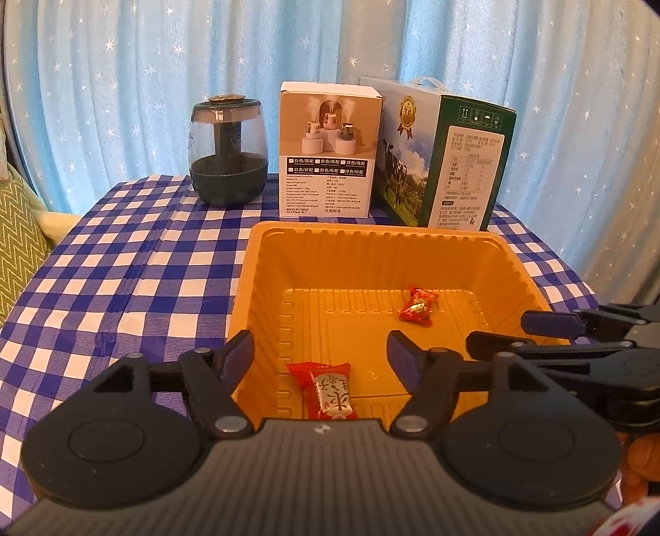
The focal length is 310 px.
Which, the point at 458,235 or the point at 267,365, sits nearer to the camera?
the point at 267,365

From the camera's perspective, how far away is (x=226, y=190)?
0.442 m

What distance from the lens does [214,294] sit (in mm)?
311

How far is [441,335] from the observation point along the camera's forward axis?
0.284m

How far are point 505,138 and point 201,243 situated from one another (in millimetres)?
430

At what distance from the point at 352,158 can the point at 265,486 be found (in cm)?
41.2

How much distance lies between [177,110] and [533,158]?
92.8 centimetres

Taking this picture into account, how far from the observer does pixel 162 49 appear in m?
0.560

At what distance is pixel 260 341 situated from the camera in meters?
0.220

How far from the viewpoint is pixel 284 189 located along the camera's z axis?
1.415 ft

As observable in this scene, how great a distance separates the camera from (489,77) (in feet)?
1.669

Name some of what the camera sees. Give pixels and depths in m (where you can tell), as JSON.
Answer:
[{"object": "orange plastic tray", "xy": [384, 243], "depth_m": 0.300}, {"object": "white product box", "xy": [328, 149], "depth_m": 0.399}, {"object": "dark glass jar", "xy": [228, 151]}, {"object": "white label", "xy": [328, 390], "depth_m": 0.203}, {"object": "green carton", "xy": [446, 159], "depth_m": 0.338}]

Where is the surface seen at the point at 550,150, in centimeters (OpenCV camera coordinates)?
(59.5, -28.8, 59.7)

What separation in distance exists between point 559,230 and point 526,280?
2.215ft

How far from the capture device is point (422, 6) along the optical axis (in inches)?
19.16

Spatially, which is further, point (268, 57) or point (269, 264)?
point (268, 57)

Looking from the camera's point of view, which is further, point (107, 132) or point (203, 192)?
point (107, 132)

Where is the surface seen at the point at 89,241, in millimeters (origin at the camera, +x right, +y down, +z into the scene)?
(-350, -29, 368)
